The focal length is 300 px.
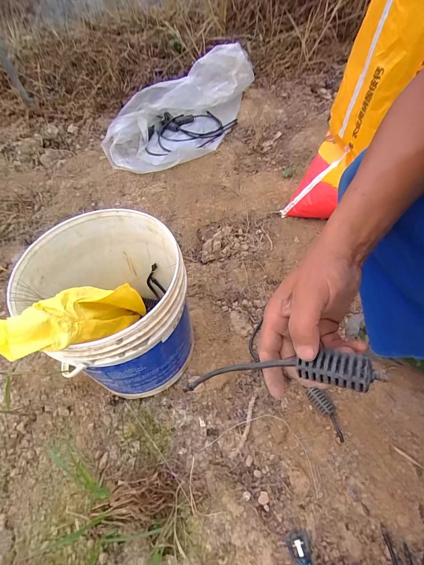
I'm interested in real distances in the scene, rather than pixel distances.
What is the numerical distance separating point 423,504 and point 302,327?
0.470 m

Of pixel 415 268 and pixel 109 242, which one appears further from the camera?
pixel 109 242

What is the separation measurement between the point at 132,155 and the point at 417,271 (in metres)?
1.003

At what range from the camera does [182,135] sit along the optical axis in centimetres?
113.0

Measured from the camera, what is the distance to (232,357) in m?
0.637

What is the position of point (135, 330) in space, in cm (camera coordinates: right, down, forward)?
(-9.7, 6.1, 37.7)

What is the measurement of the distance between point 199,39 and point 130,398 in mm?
1801

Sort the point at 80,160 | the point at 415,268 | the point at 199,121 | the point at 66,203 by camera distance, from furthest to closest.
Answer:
the point at 199,121 → the point at 80,160 → the point at 66,203 → the point at 415,268

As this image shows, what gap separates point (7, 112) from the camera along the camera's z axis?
3.962ft

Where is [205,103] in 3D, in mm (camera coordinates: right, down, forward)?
(-26, -714, 1186)

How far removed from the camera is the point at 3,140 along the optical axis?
1.072m

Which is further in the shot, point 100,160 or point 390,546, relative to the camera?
point 100,160

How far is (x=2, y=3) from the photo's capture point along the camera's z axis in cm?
144.8

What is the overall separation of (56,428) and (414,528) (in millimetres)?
635

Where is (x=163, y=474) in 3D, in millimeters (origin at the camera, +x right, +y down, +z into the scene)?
(-85, 335, 519)

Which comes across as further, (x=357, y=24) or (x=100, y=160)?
(x=357, y=24)

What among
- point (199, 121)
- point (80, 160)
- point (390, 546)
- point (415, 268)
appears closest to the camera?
point (415, 268)

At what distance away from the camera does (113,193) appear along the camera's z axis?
0.928 m

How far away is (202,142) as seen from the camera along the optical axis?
1102mm

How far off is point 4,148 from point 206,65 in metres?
0.828

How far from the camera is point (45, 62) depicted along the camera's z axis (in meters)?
1.241

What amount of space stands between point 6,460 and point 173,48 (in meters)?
1.786

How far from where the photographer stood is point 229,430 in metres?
0.567
